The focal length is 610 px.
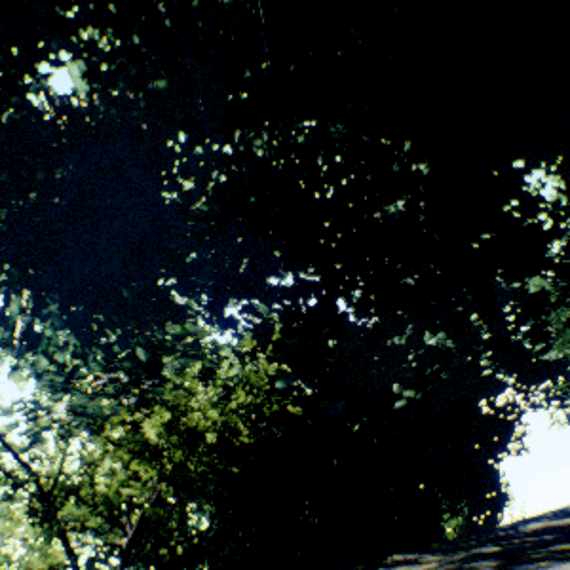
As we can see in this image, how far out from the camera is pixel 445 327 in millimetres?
6393

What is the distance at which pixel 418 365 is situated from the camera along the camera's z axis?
21.4 feet

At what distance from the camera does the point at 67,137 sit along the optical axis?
10589mm

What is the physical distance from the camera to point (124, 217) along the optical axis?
707cm

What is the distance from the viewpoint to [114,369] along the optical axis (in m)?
12.7

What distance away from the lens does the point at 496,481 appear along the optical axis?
137 feet

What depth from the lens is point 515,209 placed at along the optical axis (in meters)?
6.05

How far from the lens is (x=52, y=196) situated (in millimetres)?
5978

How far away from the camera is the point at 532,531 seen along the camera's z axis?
8602mm

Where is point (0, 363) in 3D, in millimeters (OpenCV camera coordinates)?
(-2788, 805, 6139)
